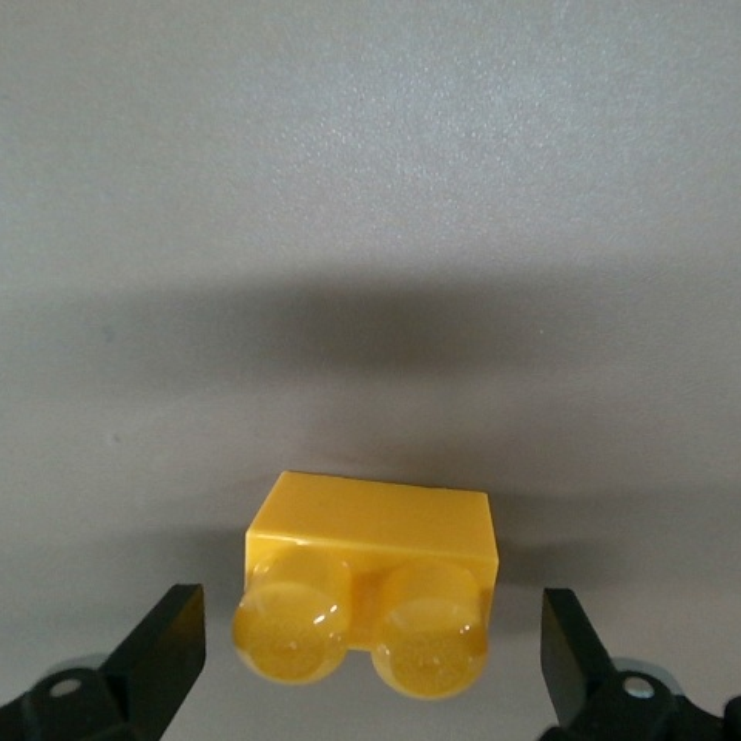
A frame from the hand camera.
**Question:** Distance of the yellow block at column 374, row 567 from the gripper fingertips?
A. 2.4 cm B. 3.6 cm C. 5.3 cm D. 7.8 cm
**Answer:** A. 2.4 cm

